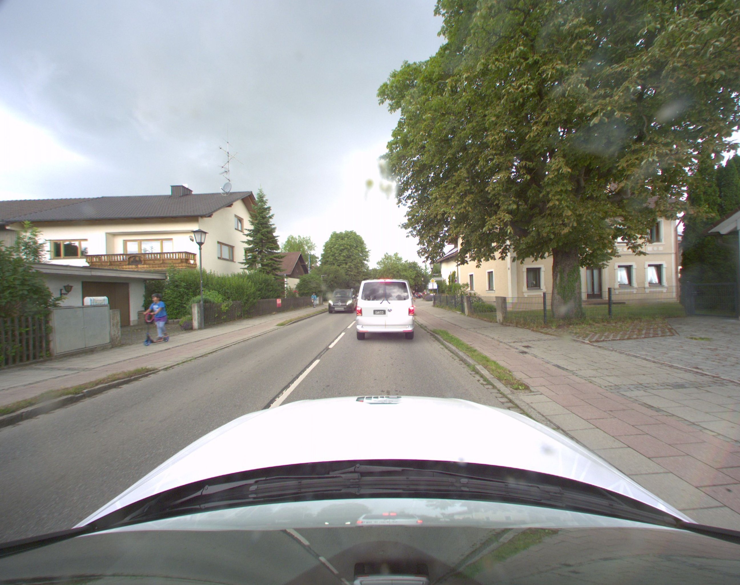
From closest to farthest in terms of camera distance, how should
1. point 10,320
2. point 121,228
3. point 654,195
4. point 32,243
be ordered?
point 654,195
point 10,320
point 32,243
point 121,228

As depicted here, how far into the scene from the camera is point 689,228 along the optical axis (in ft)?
38.3

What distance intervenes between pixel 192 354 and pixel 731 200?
65.6 feet

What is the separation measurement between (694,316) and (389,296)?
9.91 meters

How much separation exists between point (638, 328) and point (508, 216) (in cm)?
507

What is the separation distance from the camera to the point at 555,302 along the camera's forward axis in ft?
32.7

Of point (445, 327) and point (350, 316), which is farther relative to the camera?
point (350, 316)

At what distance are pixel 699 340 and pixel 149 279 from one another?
2189 cm

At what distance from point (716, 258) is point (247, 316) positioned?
21612 millimetres

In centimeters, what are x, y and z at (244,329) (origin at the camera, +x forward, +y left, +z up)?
(1212, 572, -167)

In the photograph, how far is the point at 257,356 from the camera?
6890 millimetres

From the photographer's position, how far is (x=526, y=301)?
17581 millimetres

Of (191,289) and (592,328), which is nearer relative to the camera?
(592,328)

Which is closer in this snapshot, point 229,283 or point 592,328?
point 592,328

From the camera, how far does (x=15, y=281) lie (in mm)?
5995

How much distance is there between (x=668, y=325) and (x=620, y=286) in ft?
41.4

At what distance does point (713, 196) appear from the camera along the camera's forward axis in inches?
448

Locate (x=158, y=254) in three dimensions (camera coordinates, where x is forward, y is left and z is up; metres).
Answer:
(17.82, 13.98, 2.28)

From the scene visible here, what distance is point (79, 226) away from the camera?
18.9 meters

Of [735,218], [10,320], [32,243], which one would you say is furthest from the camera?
[32,243]

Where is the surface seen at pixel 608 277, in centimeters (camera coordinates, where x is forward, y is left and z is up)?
(1778, -1497, 82)

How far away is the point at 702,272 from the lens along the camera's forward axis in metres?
11.5

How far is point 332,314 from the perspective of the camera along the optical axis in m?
20.2
